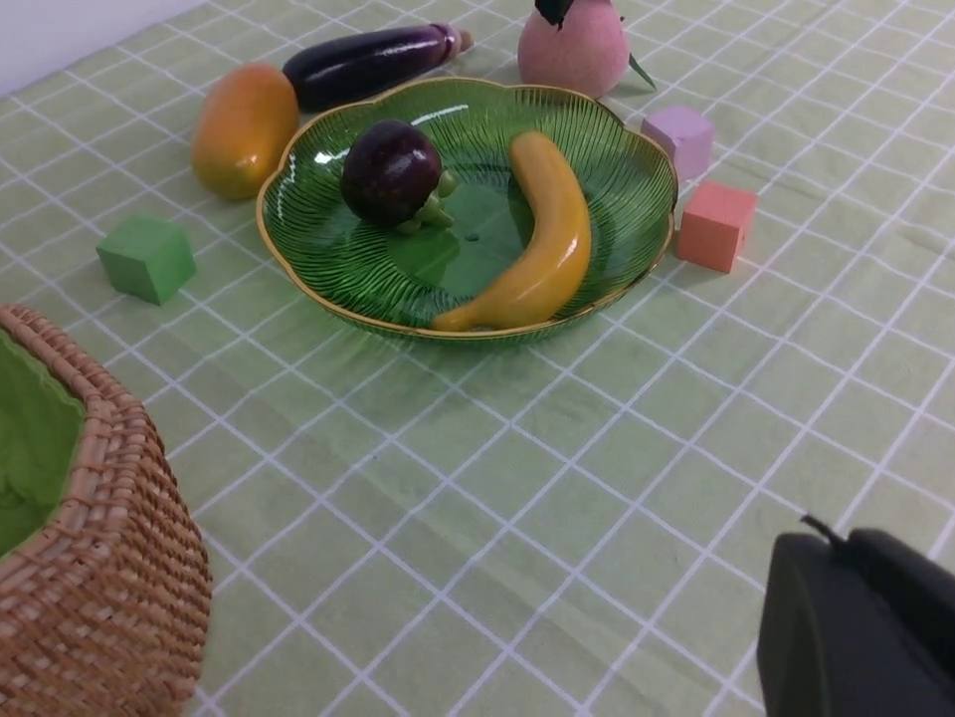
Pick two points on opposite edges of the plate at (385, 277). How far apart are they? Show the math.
Actual span ≈ 24.1 cm
Edge pixels: (261, 191), (673, 232)
Apparent span = √((673 - 261)² + (232 - 191)²) = 414 px
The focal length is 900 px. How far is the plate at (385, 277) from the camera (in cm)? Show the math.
Distance from the camera = focal length × actual span / apparent span = 900 × 24.1 / 414 = 52.4 cm
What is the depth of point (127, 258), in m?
0.517
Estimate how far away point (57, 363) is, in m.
0.321
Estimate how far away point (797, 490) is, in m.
0.443
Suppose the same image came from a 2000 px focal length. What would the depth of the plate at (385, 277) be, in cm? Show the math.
Distance from the camera = focal length × actual span / apparent span = 2000 × 24.1 / 414 = 116.4 cm
